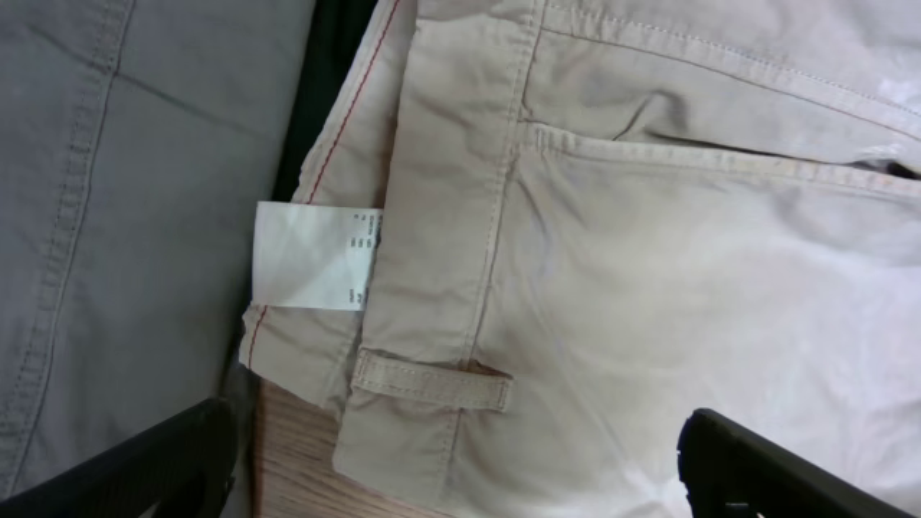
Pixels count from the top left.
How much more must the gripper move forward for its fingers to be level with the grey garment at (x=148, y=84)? The grey garment at (x=148, y=84) is 12.0 centimetres ahead.
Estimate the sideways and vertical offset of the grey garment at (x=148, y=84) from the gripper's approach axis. The sideways and vertical offset from the gripper's axis to the grey garment at (x=148, y=84) is 12.1 centimetres to the left and 5.5 centimetres up.
